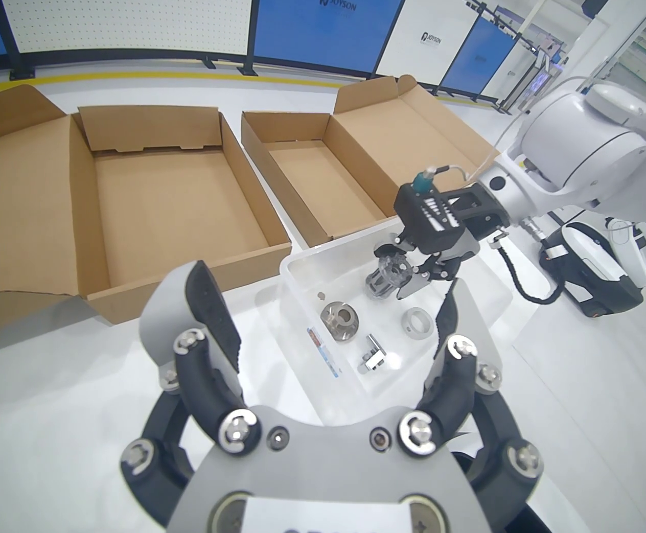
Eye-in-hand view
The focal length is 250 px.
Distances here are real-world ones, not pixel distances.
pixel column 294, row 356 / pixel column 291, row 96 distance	181 centimeters.
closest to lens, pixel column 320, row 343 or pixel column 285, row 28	Pixel column 320, row 343.
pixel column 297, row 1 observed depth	143 centimeters.
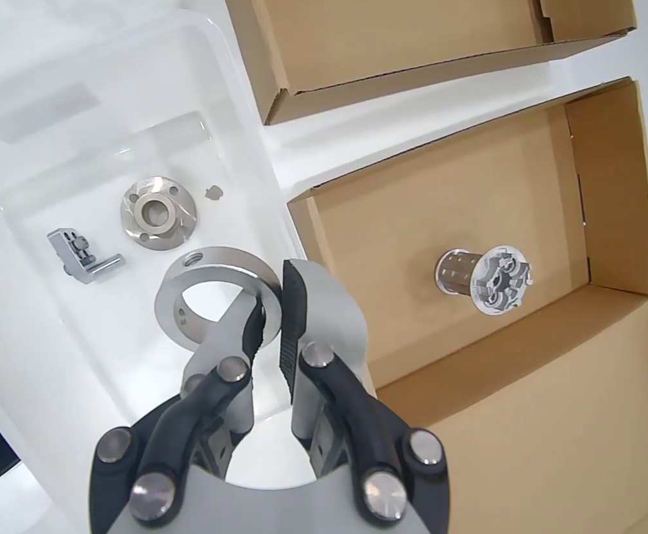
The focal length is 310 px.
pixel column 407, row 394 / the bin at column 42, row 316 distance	32 centimeters.
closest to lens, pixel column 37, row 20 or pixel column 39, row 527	Pixel column 37, row 20.
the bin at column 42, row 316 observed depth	22 centimeters.
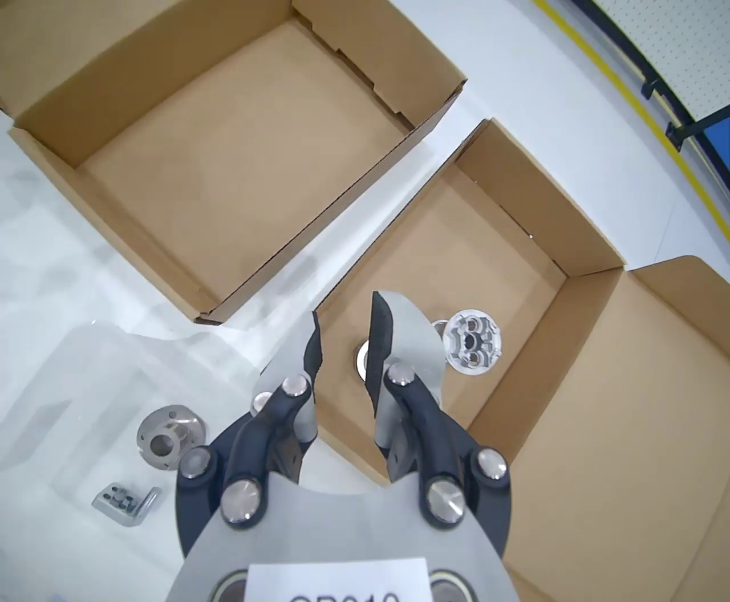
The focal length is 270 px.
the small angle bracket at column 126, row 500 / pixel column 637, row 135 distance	79 centimeters.
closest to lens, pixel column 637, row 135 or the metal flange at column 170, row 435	The metal flange at column 170, row 435.
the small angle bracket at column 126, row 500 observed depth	22 centimeters.
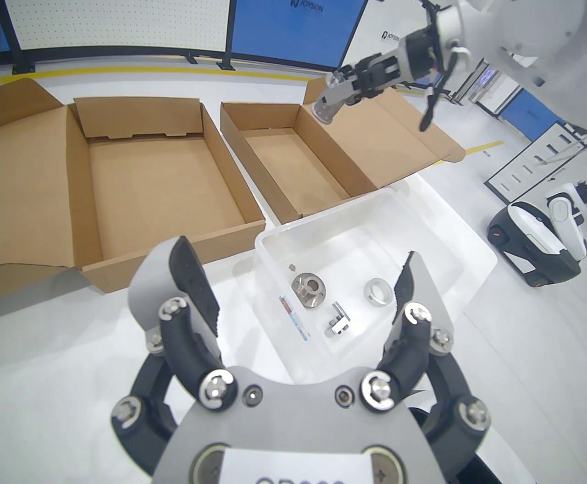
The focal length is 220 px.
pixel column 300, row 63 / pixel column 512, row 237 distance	216 centimeters.
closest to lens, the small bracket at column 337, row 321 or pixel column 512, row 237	The small bracket at column 337, row 321.
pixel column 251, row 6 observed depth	139 centimeters.
